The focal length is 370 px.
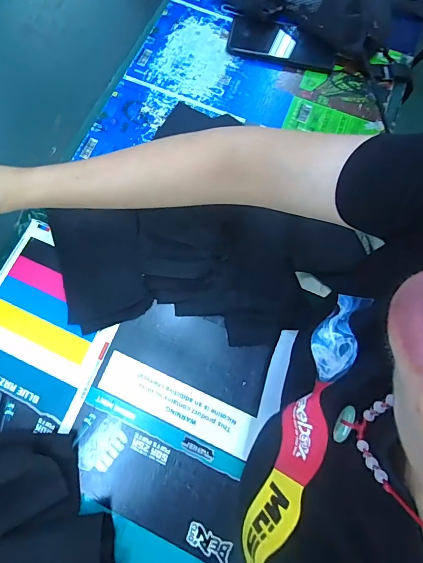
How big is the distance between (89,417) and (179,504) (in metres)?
0.119

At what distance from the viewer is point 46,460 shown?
14.58 inches

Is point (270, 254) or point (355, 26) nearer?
point (270, 254)

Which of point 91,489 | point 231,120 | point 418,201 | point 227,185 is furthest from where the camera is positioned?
point 231,120

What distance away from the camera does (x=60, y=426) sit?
388 millimetres

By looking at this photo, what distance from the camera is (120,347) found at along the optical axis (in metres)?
0.415

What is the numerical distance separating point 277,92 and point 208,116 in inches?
4.37

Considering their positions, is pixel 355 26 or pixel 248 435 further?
pixel 355 26

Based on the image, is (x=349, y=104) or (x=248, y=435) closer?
(x=248, y=435)

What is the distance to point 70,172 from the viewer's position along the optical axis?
31.6cm

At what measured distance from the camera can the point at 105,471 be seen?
39.1cm

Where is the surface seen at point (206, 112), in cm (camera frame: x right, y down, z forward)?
(-0.9, -24.4, 49.3)

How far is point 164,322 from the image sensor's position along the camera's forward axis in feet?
1.405

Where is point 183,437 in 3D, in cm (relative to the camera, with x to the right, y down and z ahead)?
(-3.5, 15.4, 40.8)

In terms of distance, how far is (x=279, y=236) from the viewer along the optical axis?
43.8cm

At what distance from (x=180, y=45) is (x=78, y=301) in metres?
0.408

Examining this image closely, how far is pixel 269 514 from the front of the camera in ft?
0.876

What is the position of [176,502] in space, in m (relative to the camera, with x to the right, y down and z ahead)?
(-0.040, 0.208, 0.397)

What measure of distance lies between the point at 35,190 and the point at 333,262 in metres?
0.337

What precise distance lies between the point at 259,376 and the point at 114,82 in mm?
435

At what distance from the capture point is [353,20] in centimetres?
49.5

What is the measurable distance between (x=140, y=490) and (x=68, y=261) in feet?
0.817

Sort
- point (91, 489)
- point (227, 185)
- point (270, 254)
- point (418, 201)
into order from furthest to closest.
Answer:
point (270, 254) → point (91, 489) → point (227, 185) → point (418, 201)
